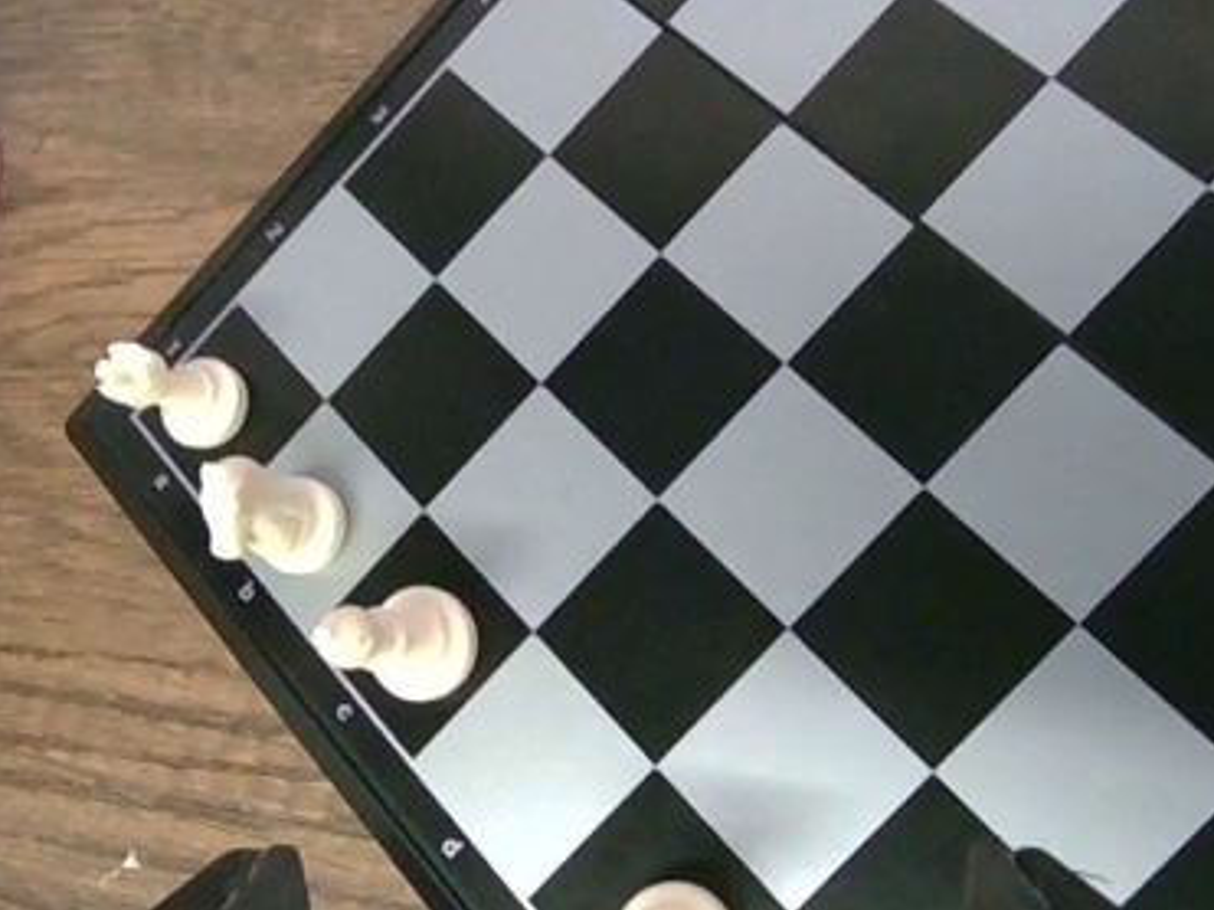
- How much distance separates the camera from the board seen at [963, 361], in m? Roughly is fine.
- 0.21 m, roughly.
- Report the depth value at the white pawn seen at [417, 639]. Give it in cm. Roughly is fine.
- Its depth is about 21 cm.
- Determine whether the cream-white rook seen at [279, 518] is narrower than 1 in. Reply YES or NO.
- YES
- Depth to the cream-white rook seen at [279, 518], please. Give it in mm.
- It's about 224 mm away.
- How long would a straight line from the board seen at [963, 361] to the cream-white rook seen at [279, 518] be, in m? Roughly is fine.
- Best guess: 0.12 m.
